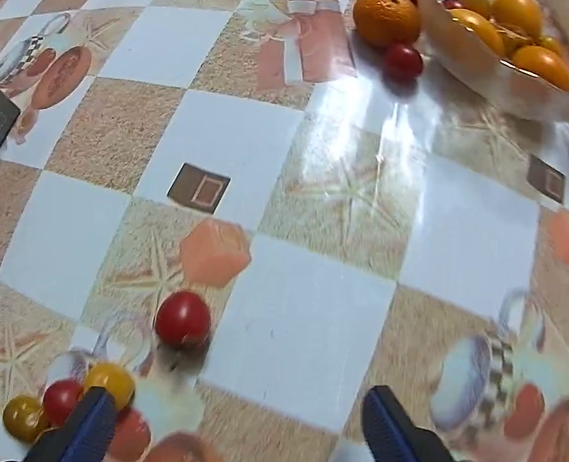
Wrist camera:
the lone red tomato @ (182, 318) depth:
5.4 inches.
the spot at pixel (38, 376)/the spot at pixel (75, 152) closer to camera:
The spot at pixel (38, 376).
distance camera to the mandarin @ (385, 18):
6.9 inches.
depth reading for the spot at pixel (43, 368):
6.0 inches.
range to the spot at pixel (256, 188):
6.8 inches.
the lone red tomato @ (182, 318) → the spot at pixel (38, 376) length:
3.5 inches.
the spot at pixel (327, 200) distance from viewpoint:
6.7 inches.
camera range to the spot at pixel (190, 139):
7.3 inches.
